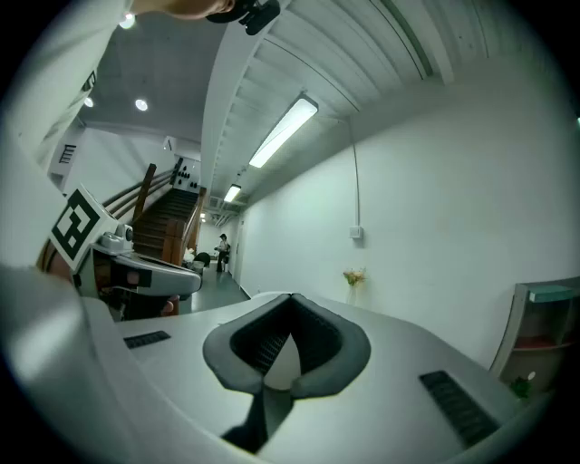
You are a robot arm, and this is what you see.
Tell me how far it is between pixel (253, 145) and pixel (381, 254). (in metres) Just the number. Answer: 2.09
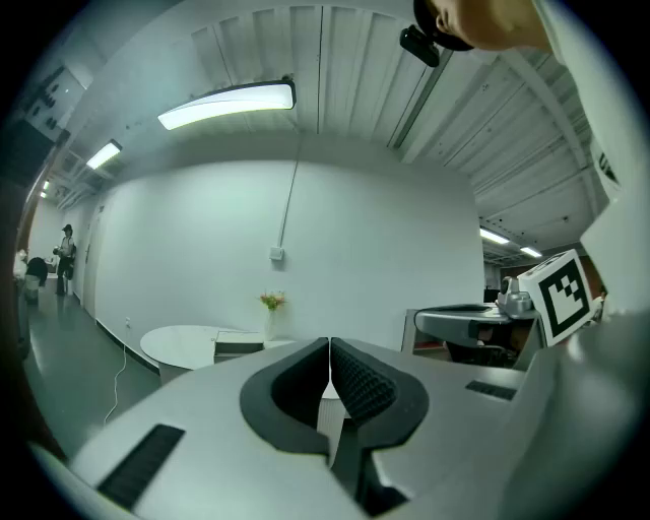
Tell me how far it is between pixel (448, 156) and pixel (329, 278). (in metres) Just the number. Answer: 1.79
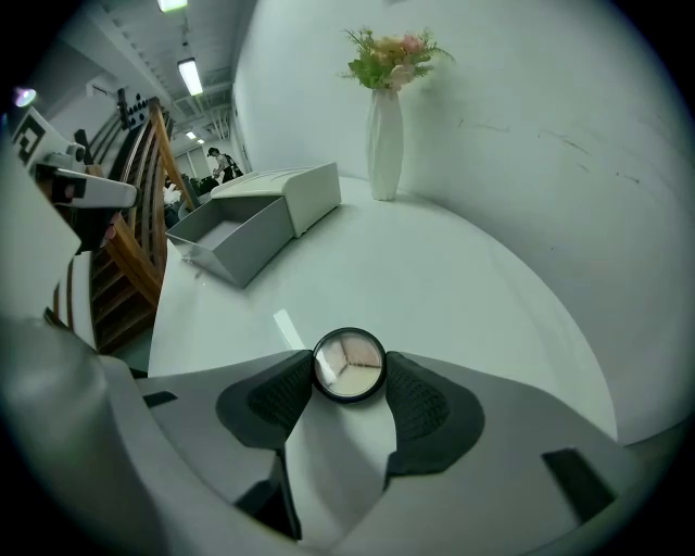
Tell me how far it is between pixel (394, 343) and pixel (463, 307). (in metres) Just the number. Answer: 0.08
